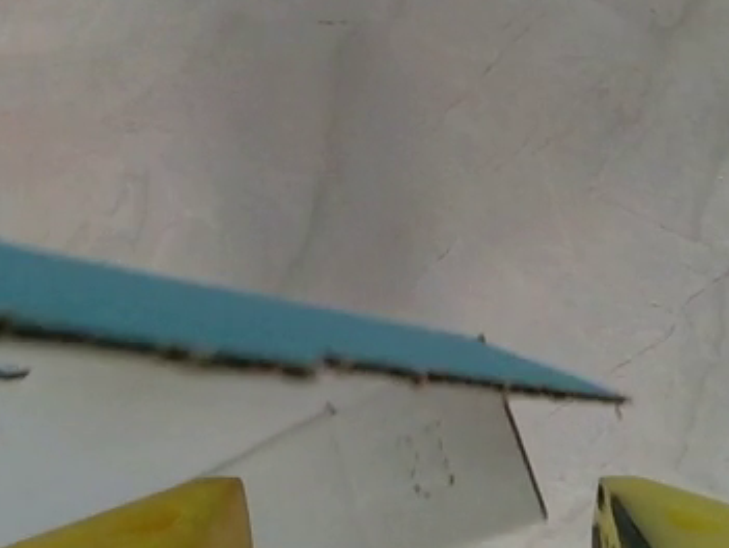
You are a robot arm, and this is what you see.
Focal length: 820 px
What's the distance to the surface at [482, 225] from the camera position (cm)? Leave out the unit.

33.5

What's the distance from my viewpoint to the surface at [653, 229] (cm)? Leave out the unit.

28.2

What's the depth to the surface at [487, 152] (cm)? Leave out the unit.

32.1

